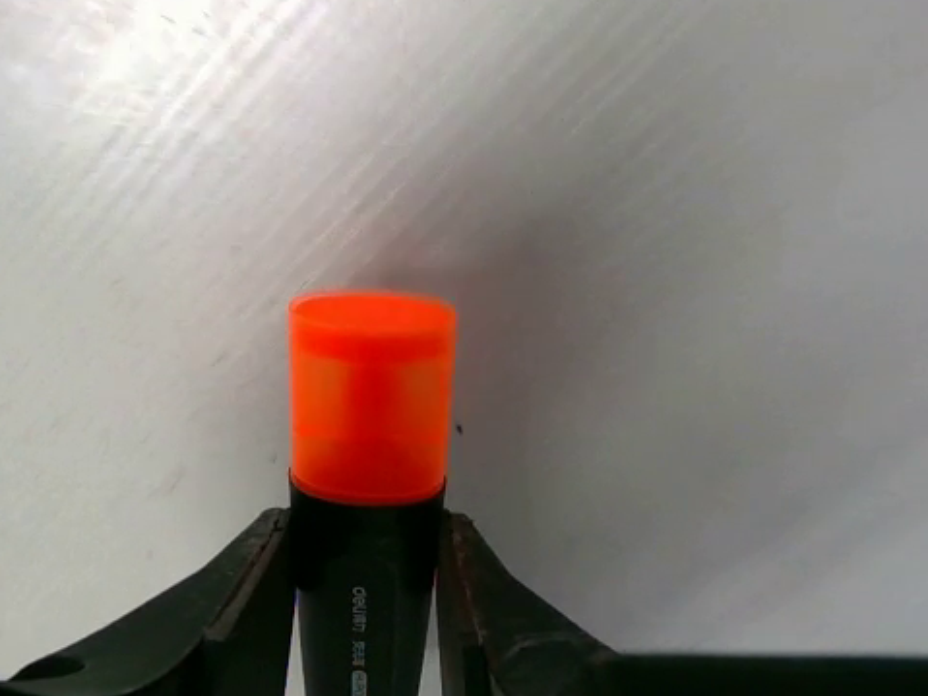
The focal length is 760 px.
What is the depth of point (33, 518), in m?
0.181
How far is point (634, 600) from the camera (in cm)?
19.6
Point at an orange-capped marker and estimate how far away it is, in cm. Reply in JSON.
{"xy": [372, 353], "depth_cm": 10.8}
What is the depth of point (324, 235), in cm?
15.3
